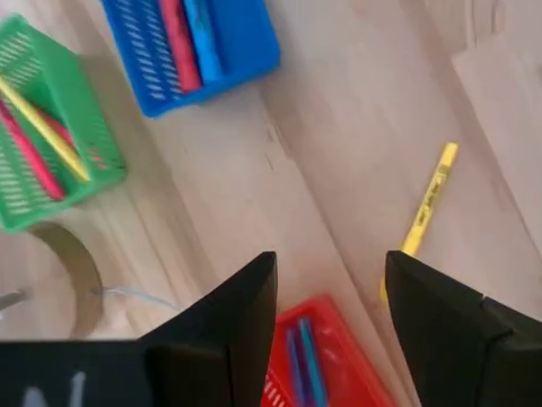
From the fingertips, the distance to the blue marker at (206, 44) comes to 9.9 inches.
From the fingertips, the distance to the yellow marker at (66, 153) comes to 13.1 inches.
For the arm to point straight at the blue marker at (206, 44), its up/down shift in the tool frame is 3.1 inches up.
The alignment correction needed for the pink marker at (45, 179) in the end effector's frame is 10.2 inches left and 1.5 inches down.
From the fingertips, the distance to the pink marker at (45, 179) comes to 14.0 inches.
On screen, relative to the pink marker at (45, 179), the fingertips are lower.
